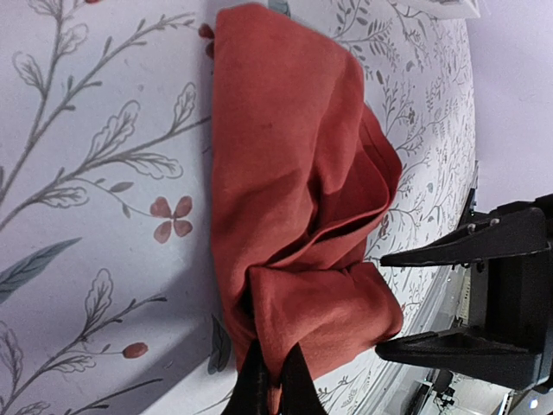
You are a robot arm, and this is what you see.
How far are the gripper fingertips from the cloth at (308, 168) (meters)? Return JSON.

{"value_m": 0.064}

